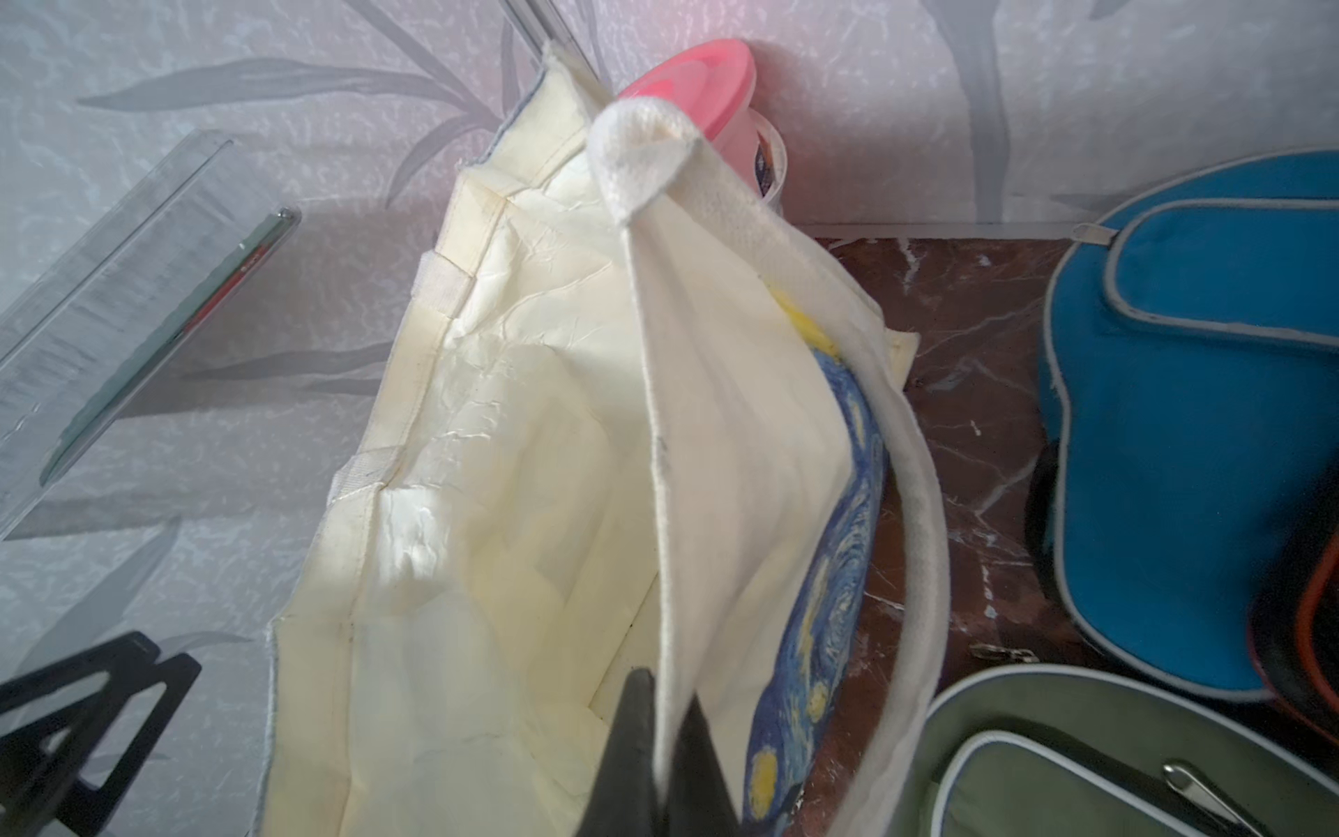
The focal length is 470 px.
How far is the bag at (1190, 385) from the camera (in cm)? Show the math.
Real size ~ 27.7 cm
Endpoints: (1167, 684), (1207, 171)
Size in the image = sqrt((1207 - 1167)**2 + (684 - 171)**2) = 515 px
Depth = focal length * real size / size in the image = 470 * 27.7 / 515 = 25.3 cm
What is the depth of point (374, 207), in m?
0.465
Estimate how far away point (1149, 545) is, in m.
0.219
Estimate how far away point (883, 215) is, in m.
0.454
